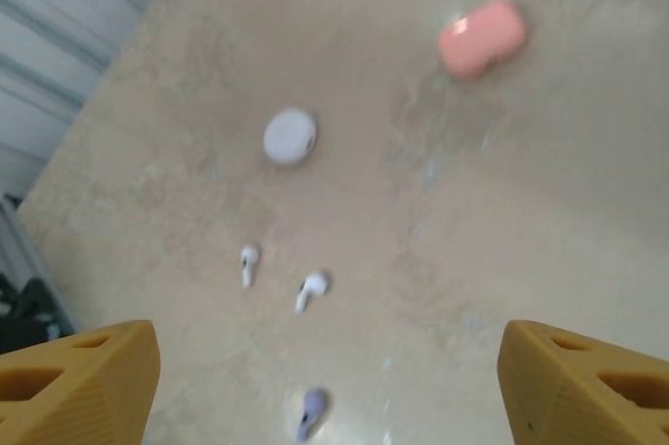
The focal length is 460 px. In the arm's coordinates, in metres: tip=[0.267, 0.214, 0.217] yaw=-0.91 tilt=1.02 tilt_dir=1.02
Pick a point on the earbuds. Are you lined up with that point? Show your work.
Earbuds: at (308, 290)
Spot straight below the gripper: (515, 379)
Offset right in the image ≈ -0.132 m
Offset up in the image ≈ 0.063 m
Image right, in the arm's axes = (cos(yaw), sin(yaw)) = (cos(-0.91), sin(-0.91)) = (0.614, -0.790)
Image up, in the arm's axes = (-sin(yaw), cos(yaw)) = (0.790, 0.614)
Move = offset right · image right + offset up · image up = -0.132 · (0.614, -0.790) + 0.063 · (0.790, 0.614) = (-0.031, 0.143) m
New position = tip + move = (0.267, 0.214) + (-0.031, 0.143) = (0.236, 0.357) m
Distance to move = √((-0.031)² + 0.143²) = 0.146 m
Lined up (within 0.02 m)? 0.146 ≥ 0.02, so no
